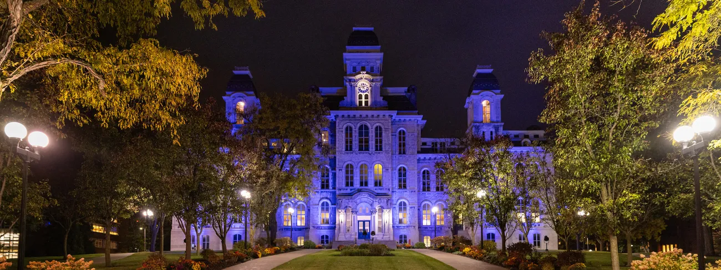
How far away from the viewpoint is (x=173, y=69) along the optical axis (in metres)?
12.3

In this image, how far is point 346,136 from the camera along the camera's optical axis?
5353 cm

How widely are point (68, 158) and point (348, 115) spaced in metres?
23.9

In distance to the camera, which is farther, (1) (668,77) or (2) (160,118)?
(1) (668,77)

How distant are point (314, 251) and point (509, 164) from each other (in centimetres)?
1609

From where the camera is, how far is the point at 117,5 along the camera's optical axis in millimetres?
12648

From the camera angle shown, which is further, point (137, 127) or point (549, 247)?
point (549, 247)

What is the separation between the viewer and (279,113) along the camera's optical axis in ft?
131

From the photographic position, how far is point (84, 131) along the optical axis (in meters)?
29.8

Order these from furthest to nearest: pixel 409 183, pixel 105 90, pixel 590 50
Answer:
1. pixel 409 183
2. pixel 590 50
3. pixel 105 90

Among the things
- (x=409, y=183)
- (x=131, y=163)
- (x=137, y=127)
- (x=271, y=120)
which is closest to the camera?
(x=131, y=163)

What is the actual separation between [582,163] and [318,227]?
127 ft

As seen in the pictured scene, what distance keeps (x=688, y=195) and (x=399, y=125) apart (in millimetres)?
35859

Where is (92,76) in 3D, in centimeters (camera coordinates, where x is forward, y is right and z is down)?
(1233, -591, -130)

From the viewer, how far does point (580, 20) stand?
17125 mm

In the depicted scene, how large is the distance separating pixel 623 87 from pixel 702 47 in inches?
155

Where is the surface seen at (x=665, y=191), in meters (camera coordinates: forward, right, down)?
(24.67, 13.47, 2.50)

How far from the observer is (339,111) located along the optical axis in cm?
5269

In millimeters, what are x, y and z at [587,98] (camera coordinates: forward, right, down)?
(17359, 7046, -1121)

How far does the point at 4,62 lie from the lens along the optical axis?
12.4 metres

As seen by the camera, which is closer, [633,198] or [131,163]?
[633,198]

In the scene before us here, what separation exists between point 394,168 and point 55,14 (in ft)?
144

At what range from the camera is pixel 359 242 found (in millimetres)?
50062
